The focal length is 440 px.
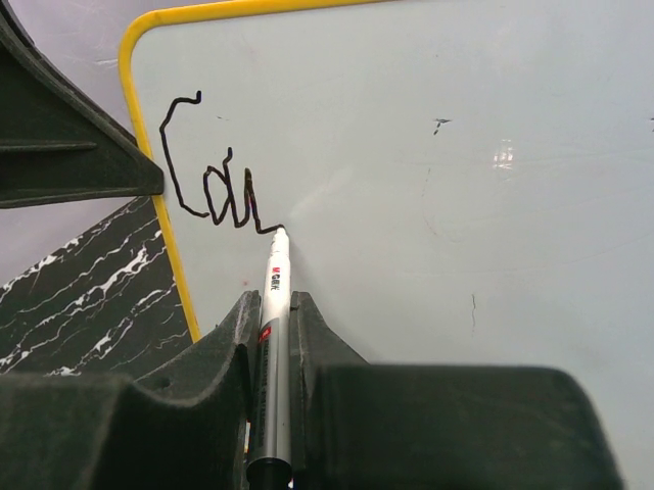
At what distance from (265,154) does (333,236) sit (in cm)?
4.9

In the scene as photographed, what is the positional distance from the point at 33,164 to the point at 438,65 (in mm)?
170

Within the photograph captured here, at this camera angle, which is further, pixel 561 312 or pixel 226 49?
pixel 561 312

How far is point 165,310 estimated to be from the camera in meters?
0.419

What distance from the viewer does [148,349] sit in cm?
39.3

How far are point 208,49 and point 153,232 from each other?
1.160 feet

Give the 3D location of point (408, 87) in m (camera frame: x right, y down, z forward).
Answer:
(0.030, -0.060, 0.170)

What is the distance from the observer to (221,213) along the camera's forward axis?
0.709 ft

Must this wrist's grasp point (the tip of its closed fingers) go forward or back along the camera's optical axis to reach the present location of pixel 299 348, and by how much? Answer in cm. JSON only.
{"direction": "back", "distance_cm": 5.6}

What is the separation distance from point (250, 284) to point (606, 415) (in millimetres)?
187

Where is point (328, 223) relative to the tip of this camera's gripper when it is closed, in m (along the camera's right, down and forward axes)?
(0.018, -0.029, 0.058)

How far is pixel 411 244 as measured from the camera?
0.202 m

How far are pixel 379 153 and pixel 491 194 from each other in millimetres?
48

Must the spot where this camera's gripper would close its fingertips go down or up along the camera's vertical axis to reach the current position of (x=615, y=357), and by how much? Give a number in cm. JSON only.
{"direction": "down", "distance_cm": 3.1}

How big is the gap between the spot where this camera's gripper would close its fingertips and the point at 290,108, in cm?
8.4

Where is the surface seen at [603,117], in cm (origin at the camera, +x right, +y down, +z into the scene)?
(9.6, -4.4, 16.0)

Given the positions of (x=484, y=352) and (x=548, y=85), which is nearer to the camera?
(x=548, y=85)

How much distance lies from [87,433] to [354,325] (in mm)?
209

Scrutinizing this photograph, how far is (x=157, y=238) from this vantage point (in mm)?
485

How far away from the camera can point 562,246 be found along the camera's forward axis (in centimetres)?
18.6

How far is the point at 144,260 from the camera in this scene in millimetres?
465

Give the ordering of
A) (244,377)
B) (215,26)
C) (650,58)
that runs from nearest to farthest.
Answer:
1. (244,377)
2. (650,58)
3. (215,26)

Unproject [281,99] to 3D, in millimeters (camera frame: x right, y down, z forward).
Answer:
(-19, -60, 183)

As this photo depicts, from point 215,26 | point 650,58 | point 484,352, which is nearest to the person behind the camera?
point 650,58

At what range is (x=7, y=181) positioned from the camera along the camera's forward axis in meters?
0.178

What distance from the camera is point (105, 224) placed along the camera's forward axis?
51.2 cm

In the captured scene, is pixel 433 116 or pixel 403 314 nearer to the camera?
pixel 433 116
